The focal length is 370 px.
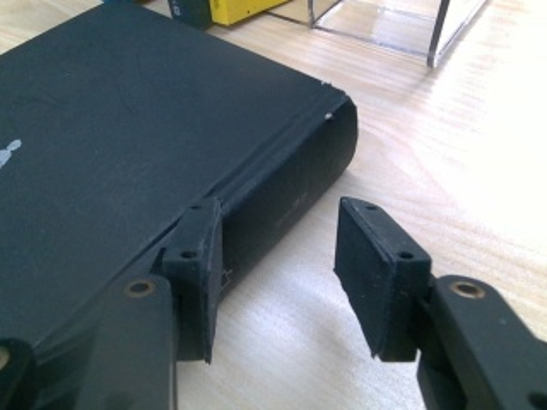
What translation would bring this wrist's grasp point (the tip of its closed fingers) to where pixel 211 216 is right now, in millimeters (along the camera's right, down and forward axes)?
(-15, -4, -30)

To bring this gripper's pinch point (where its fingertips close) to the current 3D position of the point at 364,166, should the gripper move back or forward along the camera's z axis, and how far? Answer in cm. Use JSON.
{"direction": "forward", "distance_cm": 5.7}

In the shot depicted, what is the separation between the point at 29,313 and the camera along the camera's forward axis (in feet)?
0.26

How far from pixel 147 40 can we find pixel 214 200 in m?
0.12

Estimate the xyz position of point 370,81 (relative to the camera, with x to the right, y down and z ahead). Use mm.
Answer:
(52, -67, 205)

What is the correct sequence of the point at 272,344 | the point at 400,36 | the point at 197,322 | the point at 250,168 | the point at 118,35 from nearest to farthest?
the point at 197,322 < the point at 250,168 < the point at 272,344 < the point at 118,35 < the point at 400,36

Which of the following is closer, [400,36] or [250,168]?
[250,168]

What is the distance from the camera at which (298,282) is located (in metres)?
0.14

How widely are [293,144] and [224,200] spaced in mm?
29

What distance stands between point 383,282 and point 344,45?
0.19 metres

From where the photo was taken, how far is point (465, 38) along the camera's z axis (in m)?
0.23

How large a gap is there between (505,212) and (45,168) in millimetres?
169

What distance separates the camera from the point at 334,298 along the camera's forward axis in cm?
13.4

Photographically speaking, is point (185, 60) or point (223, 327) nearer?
point (223, 327)

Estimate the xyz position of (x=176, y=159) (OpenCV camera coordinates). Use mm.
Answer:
(-29, -13, 109)

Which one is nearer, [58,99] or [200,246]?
[200,246]

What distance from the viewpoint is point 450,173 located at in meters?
0.17

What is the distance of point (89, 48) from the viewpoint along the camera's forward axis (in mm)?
165

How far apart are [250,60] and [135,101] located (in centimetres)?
5.0

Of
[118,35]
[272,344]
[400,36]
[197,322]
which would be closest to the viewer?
[197,322]

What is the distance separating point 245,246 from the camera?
11.0cm

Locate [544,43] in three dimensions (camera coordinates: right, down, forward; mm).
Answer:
(153, -92, 221)

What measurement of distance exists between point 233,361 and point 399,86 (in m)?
0.16

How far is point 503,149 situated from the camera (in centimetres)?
17.4

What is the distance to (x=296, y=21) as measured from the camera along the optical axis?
24.2 cm

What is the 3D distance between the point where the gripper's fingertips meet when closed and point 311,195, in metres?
0.03

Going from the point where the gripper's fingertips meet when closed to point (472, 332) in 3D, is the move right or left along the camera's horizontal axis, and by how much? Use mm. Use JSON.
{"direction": "right", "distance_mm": 29}
